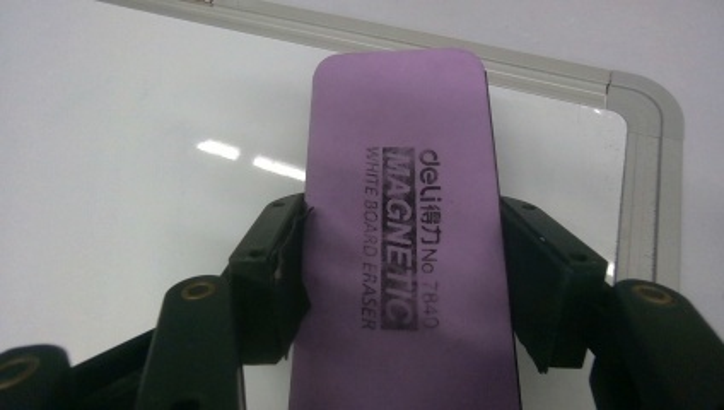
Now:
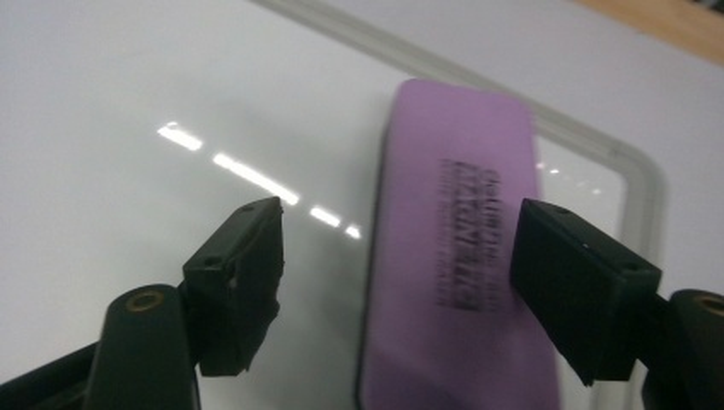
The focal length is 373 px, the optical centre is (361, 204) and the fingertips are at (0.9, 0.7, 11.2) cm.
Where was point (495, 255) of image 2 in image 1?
[434, 257]
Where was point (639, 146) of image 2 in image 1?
[647, 72]
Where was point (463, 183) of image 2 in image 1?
[394, 173]
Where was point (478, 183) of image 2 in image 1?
[414, 170]
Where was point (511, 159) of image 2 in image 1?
[458, 132]
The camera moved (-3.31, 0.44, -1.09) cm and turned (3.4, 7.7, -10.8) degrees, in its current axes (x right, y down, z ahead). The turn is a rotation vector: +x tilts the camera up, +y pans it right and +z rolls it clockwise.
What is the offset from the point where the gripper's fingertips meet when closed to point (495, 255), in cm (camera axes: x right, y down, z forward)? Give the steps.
Same point in image 1: (434, 257)
Lens distortion: small
With the camera's turn undone = (434, 257) rotated by (-3.4, -7.7, 10.8) degrees = (371, 287)
Disparity in x = 371 - 495 = -124 px
Pixels from centre = 371 - 361 = 10 px
Depth = (focal length * move right - pixels from centre * move ahead) / disparity = (373 * (-3.31) - 10 * (-1.09)) / (-124) = (-1234.63 - (-10.9)) / (-124) = -1223.73 / (-124) = 9.9 cm
Right of the camera = (x - centre x) * depth / focal length = (495 - 361) * 9.9 / 373 = 3.6 cm
Down from the camera = (y - centre y) * depth / focal length = (255 - 204) * 9.9 / 373 = 1.4 cm
Offset = (right, down, depth) - fingertips = (3.6, 1.4, 9.9) - (0.9, 0.7, 11.2) = (2.7, 0.7, -1.3) cm
Would closing now pinch that exact spot? maybe
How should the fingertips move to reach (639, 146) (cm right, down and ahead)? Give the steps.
Same point in image 1: (647, 72)
Lens distortion: small
With the camera's turn undone = (647, 72) rotated by (-3.4, -7.7, 10.8) degrees = (586, 152)
Disparity in x = 586 - 639 = -53 px
Pixels from centre = 586 - 361 = 225 px
Depth = (focal length * move right - pixels from centre * move ahead) / disparity = (373 * (-3.31) - 225 * (-1.09)) / (-53) = (-1234.63 - (-245.25)) / (-53) = -989.38 / (-53) = 18.7 cm
Right of the camera: about 14.1 cm
Down from the camera: about -3.0 cm
Offset = (right, down, depth) - fingertips = (14.1, -3.0, 18.7) - (0.9, 0.7, 11.2) = (13.2, -3.7, 7.5) cm
Would closing now pinch that exact spot? no
